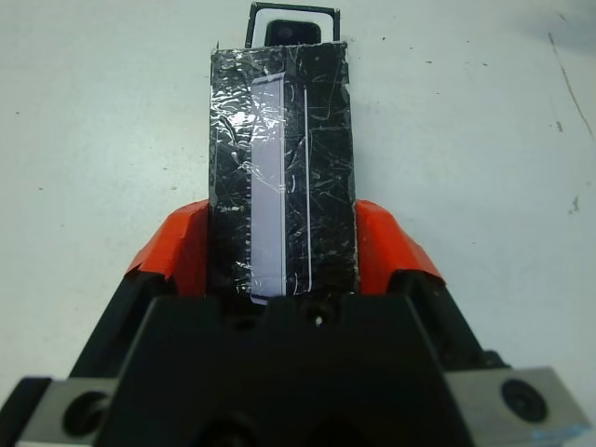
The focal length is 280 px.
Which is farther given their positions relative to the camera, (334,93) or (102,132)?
(102,132)

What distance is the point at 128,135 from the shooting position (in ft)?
0.48

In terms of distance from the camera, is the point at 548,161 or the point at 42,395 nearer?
the point at 42,395

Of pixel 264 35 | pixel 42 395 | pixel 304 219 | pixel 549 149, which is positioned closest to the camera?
pixel 42 395

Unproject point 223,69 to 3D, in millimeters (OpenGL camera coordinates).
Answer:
(-25, 74, -126)

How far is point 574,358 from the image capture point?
13.3 cm

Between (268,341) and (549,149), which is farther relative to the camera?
(549,149)

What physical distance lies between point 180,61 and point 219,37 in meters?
0.03

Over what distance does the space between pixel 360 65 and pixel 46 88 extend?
176mm

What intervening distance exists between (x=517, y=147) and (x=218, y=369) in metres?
0.20

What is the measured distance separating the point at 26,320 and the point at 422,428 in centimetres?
15.7

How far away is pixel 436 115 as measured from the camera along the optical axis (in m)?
0.16

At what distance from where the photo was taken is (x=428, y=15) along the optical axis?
178 mm

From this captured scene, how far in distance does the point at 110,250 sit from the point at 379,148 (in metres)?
0.15

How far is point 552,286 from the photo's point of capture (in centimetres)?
14.1

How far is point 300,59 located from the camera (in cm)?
12.3

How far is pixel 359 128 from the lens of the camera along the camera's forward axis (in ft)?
0.51

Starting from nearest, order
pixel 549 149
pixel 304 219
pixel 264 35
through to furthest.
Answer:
pixel 304 219 < pixel 264 35 < pixel 549 149

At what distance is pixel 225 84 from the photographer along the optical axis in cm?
12.5

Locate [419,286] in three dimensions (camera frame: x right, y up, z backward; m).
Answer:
(0.038, -0.014, -0.077)

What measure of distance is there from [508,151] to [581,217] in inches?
2.12

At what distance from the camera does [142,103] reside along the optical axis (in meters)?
0.15

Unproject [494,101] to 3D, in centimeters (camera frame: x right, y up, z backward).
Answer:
(12.8, 7.9, -16.6)
